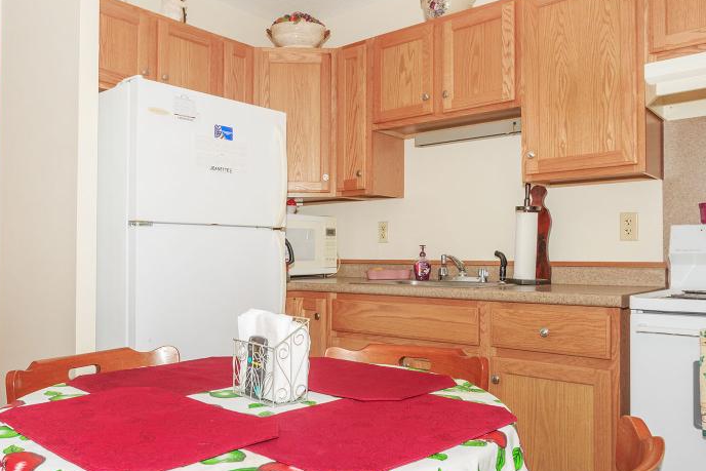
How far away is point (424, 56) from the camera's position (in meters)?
3.05

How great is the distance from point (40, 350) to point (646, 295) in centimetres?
228

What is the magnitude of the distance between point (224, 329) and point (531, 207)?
146cm

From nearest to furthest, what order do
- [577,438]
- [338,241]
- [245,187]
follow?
[577,438] < [245,187] < [338,241]

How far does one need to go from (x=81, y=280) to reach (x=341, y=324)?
46.2 inches

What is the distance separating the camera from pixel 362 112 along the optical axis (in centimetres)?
327

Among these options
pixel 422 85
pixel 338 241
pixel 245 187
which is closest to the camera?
pixel 245 187

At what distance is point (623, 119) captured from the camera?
96.1 inches

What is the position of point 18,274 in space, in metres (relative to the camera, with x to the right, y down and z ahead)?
(-1.42, 0.17, 2.53)

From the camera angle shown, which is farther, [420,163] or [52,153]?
[420,163]

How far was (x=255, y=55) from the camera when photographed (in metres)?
3.41

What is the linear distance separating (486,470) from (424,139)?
2.57 meters

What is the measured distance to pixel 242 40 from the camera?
12.6 ft

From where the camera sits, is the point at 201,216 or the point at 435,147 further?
the point at 435,147

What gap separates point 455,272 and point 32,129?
2073mm

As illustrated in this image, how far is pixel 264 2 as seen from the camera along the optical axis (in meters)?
3.72

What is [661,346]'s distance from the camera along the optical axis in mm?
1860

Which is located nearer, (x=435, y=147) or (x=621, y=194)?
(x=621, y=194)

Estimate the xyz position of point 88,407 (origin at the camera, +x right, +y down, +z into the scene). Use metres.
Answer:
(-0.46, 0.30, 1.02)

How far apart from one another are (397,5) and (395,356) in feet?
8.31

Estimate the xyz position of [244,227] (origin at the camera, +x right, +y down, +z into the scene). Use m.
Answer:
(-0.46, -0.03, 2.59)

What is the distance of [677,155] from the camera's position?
2.56 meters

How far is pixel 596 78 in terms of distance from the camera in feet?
8.26
